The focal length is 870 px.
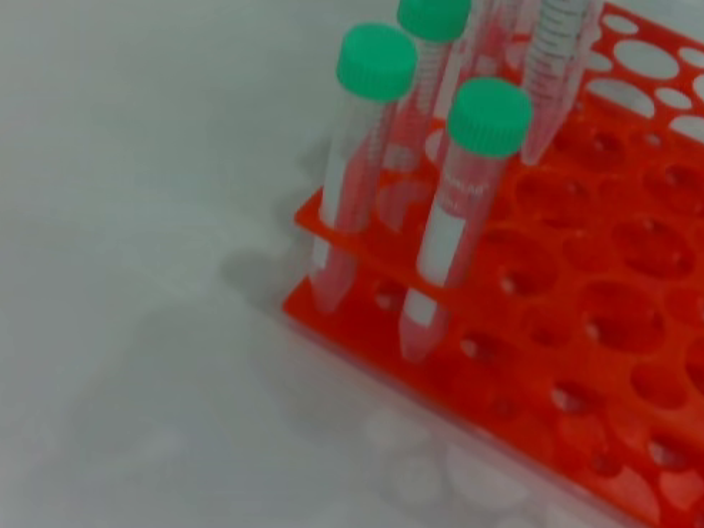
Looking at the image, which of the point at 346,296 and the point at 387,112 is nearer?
the point at 387,112

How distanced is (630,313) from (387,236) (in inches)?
3.20

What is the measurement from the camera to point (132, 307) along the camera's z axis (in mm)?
296

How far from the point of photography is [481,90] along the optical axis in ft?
0.72

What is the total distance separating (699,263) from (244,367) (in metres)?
0.15

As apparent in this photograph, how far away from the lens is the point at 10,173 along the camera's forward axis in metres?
0.33

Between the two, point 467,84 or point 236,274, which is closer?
point 467,84

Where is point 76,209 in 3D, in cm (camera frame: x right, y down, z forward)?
(-10.0, -2.0, 32.1)

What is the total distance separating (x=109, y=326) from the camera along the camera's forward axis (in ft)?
0.95

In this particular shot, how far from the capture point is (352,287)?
11.92 inches

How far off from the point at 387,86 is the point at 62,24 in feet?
0.73

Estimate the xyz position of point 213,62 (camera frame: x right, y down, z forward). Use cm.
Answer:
(-6.2, -9.1, 39.2)

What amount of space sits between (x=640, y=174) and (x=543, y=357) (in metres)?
0.12

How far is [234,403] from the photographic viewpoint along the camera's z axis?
279mm

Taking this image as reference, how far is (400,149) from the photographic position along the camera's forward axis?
0.28 meters

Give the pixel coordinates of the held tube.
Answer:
[573, 2]

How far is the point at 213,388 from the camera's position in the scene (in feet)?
0.92

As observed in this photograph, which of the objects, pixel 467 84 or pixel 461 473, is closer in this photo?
pixel 467 84
